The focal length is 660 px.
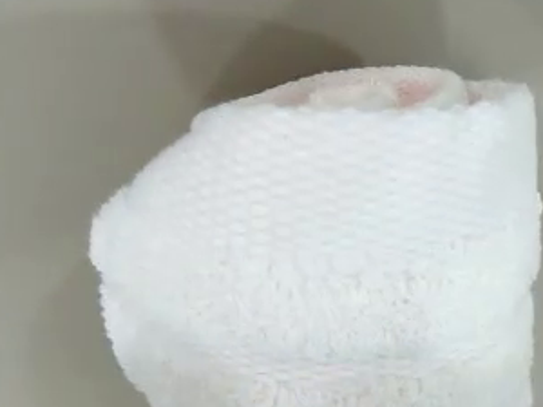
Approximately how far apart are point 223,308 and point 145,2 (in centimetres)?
7.2

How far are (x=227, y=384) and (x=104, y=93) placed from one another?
0.071 meters

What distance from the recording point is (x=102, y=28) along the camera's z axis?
132mm

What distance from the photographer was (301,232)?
8.8cm

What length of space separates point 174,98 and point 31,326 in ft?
0.209

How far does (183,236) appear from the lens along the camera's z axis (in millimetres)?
93

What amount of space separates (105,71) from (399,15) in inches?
2.52

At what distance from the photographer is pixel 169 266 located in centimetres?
9.5

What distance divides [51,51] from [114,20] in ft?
0.048

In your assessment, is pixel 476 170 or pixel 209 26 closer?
pixel 476 170

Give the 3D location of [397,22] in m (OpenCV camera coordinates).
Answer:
(0.027, -0.041, 0.140)

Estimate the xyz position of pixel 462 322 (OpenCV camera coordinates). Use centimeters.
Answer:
(2.8, 1.7, 9.1)

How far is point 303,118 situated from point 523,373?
60 mm

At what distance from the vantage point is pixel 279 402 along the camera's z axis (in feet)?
0.311

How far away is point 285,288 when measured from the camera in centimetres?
8.9

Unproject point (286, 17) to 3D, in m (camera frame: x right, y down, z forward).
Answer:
(0.003, -0.040, 0.137)

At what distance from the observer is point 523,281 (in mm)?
99

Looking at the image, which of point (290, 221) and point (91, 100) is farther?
point (91, 100)

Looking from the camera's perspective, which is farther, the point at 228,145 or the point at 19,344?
the point at 19,344

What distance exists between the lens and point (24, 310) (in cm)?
14.8

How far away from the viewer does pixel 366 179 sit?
0.284ft
